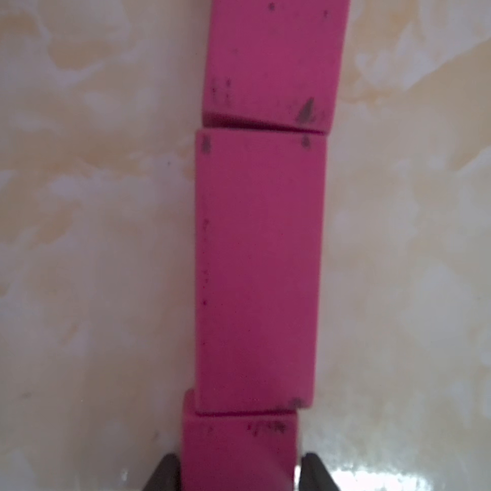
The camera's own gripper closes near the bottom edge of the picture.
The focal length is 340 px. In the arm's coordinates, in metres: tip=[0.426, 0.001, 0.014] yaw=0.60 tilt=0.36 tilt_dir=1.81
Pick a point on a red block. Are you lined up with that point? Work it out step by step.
Red block: pixel (236, 451)
Going straight down, the gripper lands at: (242, 469)
Error right in the picture ≈ -0.004 m
Error up in the picture ≈ 0.016 m
Picture right, in the arm's axes = (cos(yaw), sin(yaw)) = (cos(0.60), sin(0.60)) = (0.825, 0.565)
Picture up, in the arm's axes = (-sin(yaw), cos(yaw)) = (-0.565, 0.825)
Move = error right × picture right + error up × picture up = -0.004 × (0.825, 0.565) + 0.016 × (-0.565, 0.825) = (-0.012, 0.011) m
Target = tip + move = (0.426, 0.001) + (-0.012, 0.011) = (0.414, 0.012) m
Length of the move = √((-0.012)² + 0.011²) = 0.016 m
Lined up (within 0.02 m)? 0.016 < 0.02, so yes
